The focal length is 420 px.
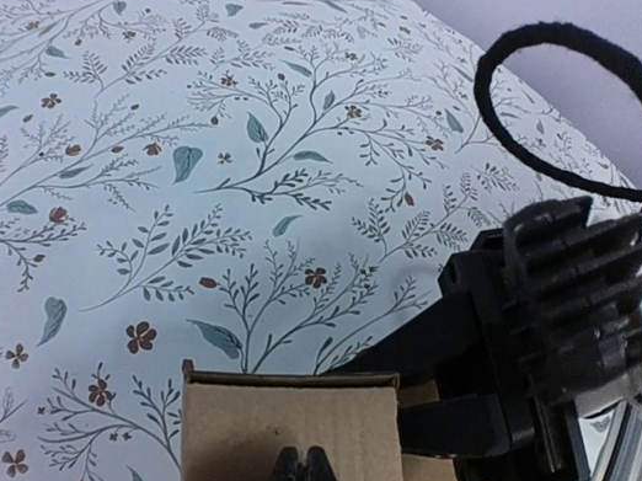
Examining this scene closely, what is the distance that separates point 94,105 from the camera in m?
0.268

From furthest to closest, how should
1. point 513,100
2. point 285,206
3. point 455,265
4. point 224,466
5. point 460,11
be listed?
point 460,11 → point 513,100 → point 285,206 → point 455,265 → point 224,466

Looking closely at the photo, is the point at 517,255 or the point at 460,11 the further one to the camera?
the point at 460,11

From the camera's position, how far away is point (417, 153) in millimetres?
335

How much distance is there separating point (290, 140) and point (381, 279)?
122mm

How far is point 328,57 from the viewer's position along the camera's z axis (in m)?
0.379

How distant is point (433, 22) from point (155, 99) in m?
0.404

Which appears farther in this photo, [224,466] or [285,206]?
[285,206]

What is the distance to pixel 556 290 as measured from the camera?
0.062 m

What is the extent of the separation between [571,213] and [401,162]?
0.267 m

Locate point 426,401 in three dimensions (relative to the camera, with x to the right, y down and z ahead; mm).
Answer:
(40, 61, 148)

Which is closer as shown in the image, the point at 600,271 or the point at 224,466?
the point at 600,271

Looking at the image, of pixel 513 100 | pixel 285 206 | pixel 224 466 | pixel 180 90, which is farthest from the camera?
pixel 513 100

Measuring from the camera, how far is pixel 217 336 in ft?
0.687

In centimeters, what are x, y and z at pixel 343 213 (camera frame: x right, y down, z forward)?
(1.5, -1.8, 27.7)

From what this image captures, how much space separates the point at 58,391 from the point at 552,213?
0.696ft

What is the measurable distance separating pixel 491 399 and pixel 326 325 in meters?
0.124

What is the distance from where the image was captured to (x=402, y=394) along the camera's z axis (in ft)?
0.471

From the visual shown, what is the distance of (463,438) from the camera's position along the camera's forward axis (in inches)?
4.55

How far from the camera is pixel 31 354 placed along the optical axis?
172mm

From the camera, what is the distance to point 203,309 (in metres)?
0.215

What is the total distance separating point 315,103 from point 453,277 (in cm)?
22.8

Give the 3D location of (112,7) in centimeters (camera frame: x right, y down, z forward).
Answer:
(-20.7, -23.6, 34.2)
